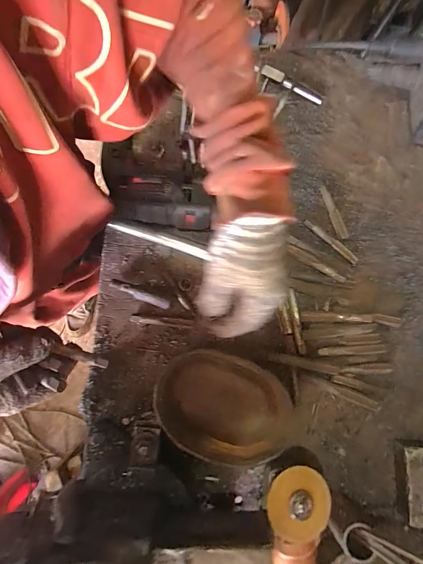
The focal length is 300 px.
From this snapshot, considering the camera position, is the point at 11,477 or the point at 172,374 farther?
the point at 11,477

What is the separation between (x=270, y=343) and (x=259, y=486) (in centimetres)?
20.6

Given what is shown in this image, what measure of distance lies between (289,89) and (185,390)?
0.55 m

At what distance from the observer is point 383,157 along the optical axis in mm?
531

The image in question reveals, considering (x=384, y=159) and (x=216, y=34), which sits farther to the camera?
(x=384, y=159)

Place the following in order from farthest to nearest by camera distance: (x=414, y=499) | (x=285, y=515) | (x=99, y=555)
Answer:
(x=414, y=499)
(x=285, y=515)
(x=99, y=555)

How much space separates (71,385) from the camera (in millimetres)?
1295

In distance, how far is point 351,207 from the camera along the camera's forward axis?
523 millimetres

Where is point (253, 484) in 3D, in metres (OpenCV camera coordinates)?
(0.061, 0.295, 0.459)

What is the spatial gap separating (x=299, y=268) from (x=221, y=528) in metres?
0.36

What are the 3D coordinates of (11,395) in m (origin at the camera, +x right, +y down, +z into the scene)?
(-0.217, 0.120, 0.327)

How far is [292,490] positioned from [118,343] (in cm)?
30.7

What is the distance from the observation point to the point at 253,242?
10.95 inches

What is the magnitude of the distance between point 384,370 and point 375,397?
4.5cm

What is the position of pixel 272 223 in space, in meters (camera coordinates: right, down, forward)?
(0.056, -0.056, 0.275)

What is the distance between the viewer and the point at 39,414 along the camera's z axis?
1209 mm

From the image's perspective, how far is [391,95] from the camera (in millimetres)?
538

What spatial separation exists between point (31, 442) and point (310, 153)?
1.40 m

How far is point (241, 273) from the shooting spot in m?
0.29

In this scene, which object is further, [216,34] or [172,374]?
[172,374]

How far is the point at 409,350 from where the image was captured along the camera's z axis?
48.1cm

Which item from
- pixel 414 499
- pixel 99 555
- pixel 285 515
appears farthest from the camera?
pixel 414 499

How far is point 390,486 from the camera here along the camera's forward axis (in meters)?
0.46
